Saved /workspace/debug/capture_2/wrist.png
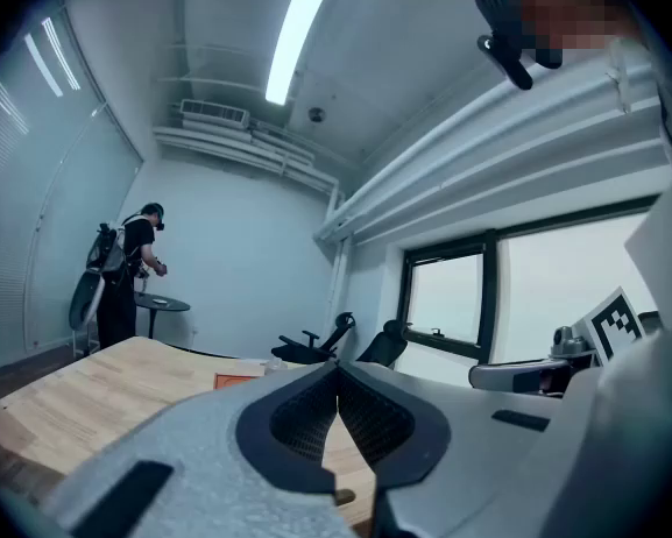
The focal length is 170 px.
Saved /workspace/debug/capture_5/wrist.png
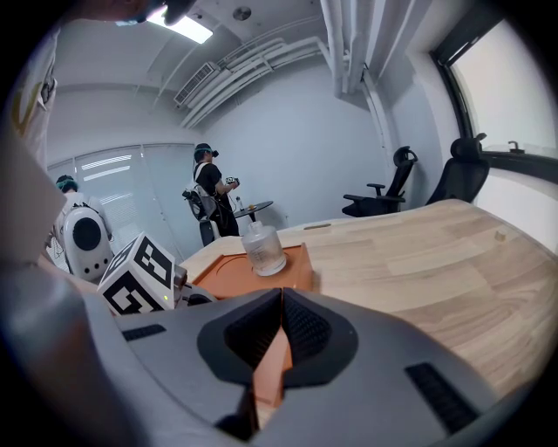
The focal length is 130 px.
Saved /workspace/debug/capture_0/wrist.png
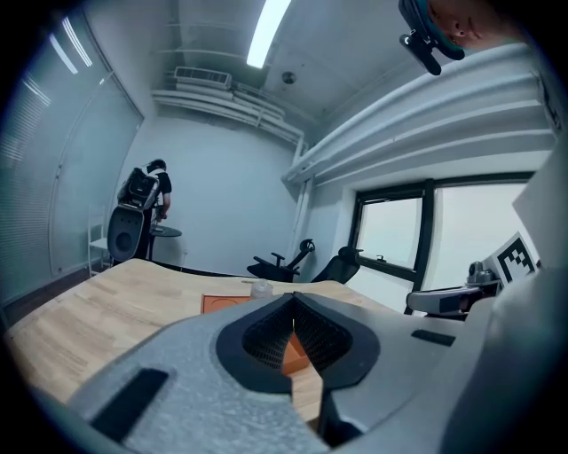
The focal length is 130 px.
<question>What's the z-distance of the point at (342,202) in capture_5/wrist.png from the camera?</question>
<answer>Roughly 1.92 m.</answer>
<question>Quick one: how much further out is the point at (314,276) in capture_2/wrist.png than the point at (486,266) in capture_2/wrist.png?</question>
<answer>Roughly 1.47 m.</answer>
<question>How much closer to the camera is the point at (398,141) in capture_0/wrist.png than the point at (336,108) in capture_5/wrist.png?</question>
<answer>0.57 m.</answer>
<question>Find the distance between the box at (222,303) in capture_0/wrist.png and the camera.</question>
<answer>Roughly 0.34 m.</answer>
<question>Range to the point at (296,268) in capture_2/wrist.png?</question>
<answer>Roughly 2.43 m.</answer>
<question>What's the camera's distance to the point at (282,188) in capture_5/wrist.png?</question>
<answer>Roughly 2.16 m.</answer>
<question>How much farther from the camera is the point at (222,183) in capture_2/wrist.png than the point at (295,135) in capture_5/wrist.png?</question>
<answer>0.29 m.</answer>
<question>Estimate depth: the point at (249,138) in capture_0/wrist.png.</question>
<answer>Roughly 2.10 m.</answer>
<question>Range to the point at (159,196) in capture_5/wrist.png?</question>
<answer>Roughly 1.60 m.</answer>
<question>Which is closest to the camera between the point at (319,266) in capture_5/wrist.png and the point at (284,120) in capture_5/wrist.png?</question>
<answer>The point at (319,266) in capture_5/wrist.png.</answer>
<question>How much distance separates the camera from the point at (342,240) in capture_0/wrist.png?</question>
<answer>Roughly 1.61 m.</answer>
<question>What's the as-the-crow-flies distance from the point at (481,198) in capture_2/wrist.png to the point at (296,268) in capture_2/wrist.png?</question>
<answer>Roughly 2.18 m.</answer>
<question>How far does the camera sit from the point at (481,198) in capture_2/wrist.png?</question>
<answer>Roughly 0.99 m.</answer>
